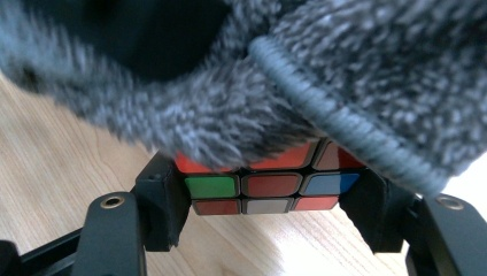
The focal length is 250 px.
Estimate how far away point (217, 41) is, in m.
0.062
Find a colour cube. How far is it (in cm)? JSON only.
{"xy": [270, 188], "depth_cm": 8.7}
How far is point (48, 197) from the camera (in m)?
0.138
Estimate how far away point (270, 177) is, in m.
0.082
